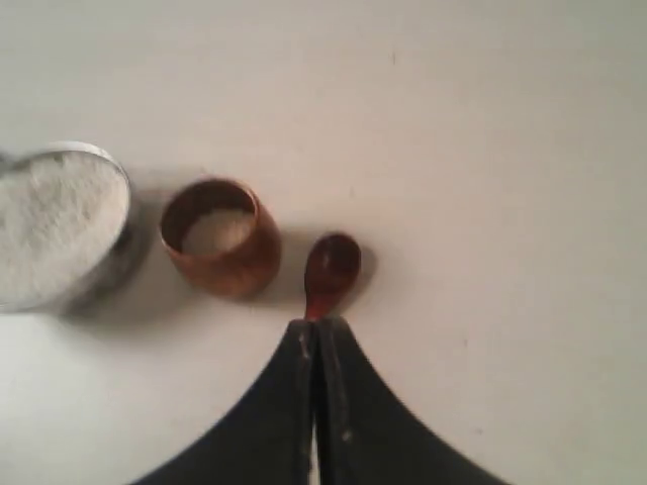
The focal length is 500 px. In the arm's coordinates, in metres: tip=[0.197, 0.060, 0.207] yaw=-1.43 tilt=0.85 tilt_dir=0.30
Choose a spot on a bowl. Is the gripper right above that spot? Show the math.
Bowl: at (239, 272)
Spot straight below the gripper: (374, 434)
Error right in the picture ≈ -0.080 m
Error up in the picture ≈ 0.092 m
Picture right, in the arm's axes = (cos(yaw), sin(yaw)) = (cos(-1.43), sin(-1.43)) = (0.140, -0.990)
Picture up, in the arm's axes = (-sin(yaw), cos(yaw)) = (0.990, 0.140)
Move = error right × picture right + error up × picture up = -0.080 × (0.140, -0.990) + 0.092 × (0.990, 0.140) = (0.080, 0.092) m
New position = tip + move = (0.197, 0.060) + (0.080, 0.092) = (0.277, 0.152) m
Distance to move = √(0.080² + 0.092²) = 0.122 m
Lined up (within 0.02 m)? 0.122 ≥ 0.02, so no
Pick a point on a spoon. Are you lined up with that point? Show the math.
Spoon: at (334, 265)
Spot straight below the gripper: (374, 434)
Error right in the picture ≈ -0.024 m
Error up in the picture ≈ 0.113 m
Picture right, in the arm's axes = (cos(yaw), sin(yaw)) = (cos(-1.43), sin(-1.43)) = (0.140, -0.990)
Picture up, in the arm's axes = (-sin(yaw), cos(yaw)) = (0.990, 0.140)
Move = error right × picture right + error up × picture up = -0.024 × (0.140, -0.990) + 0.113 × (0.990, 0.140) = (0.109, 0.040) m
New position = tip + move = (0.197, 0.060) + (0.109, 0.040) = (0.306, 0.100) m
Distance to move = √(0.109² + 0.040²) = 0.116 m
Lined up (within 0.02 m)? 0.116 ≥ 0.02, so no
